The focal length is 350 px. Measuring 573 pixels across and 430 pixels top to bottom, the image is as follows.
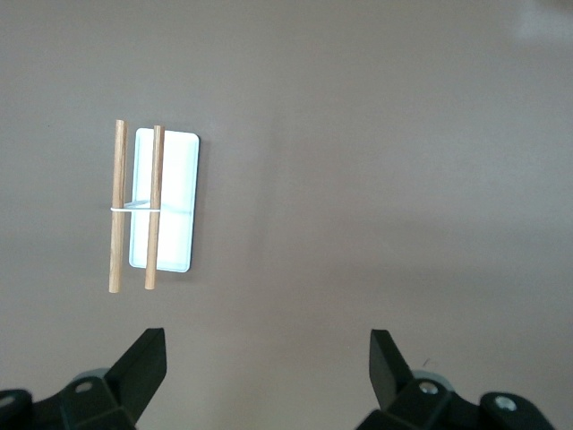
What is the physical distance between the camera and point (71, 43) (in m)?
0.575

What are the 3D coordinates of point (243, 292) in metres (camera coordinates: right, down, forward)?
(-0.081, 0.132, 0.623)

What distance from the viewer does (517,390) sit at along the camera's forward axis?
640 millimetres

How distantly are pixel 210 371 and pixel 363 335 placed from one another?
0.949 ft

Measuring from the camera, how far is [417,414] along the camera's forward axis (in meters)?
0.093

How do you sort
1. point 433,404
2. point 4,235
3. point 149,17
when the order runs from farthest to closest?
point 4,235 → point 149,17 → point 433,404

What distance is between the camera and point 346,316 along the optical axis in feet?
2.056

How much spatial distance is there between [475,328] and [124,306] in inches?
25.22

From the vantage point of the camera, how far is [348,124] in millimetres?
586

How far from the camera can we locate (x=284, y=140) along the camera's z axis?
590mm

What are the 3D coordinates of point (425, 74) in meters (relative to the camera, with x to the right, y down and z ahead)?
(0.227, -0.240, 0.574)

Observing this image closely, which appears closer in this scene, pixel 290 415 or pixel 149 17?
pixel 149 17

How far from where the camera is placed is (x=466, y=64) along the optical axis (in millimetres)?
572

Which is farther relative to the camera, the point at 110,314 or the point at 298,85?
the point at 110,314

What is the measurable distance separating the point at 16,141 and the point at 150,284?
361mm

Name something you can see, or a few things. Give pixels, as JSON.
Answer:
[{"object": "rack", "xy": [161, 208]}]

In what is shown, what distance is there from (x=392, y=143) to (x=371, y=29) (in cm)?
19.0

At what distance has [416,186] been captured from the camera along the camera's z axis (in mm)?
597
